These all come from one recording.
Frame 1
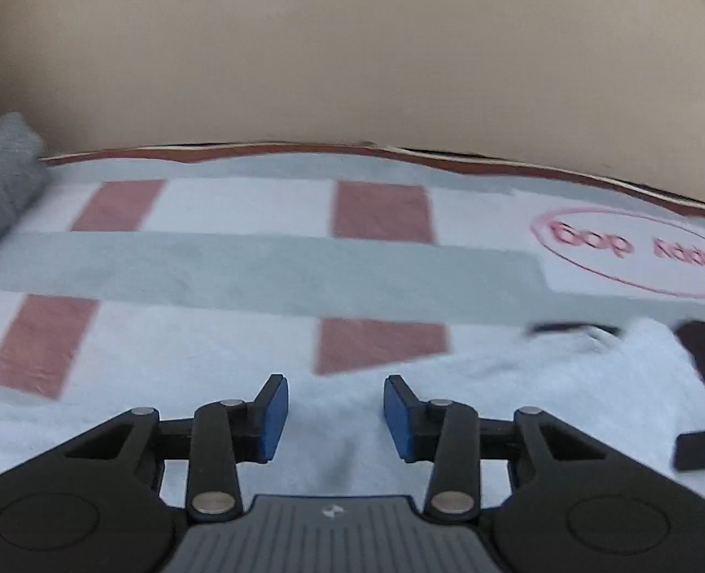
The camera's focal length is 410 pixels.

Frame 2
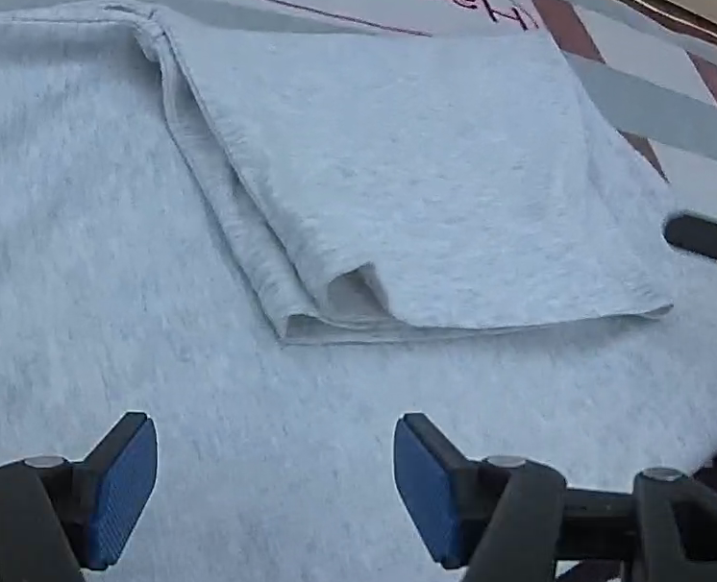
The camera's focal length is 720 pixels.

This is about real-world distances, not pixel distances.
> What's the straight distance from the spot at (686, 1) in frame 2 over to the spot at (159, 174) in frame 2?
0.512 m
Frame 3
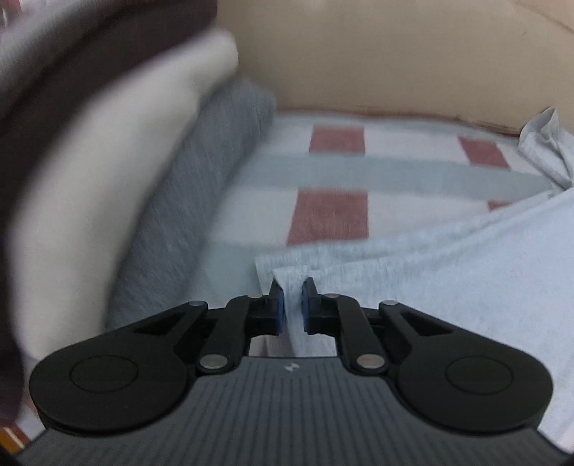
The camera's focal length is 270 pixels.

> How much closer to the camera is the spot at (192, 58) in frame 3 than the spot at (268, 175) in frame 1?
0.077 m
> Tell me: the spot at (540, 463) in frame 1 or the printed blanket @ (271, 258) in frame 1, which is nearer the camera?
the spot at (540, 463) in frame 1
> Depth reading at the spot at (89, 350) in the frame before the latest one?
0.199 m
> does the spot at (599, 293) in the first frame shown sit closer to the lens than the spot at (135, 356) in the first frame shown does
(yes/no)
no
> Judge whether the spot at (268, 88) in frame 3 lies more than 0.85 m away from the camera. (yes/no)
no
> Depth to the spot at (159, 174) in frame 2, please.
0.247 m
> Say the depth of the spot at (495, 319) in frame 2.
0.263 m
